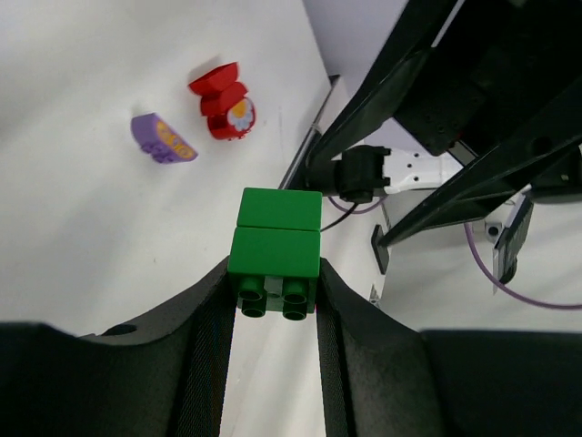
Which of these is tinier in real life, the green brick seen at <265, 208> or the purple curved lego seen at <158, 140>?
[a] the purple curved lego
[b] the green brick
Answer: [b]
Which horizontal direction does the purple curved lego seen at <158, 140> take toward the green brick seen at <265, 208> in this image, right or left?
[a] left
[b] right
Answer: [b]
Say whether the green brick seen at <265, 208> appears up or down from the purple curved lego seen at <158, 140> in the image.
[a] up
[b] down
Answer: [b]
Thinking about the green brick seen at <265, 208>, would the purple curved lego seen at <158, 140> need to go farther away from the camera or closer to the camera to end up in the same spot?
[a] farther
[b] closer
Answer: [b]
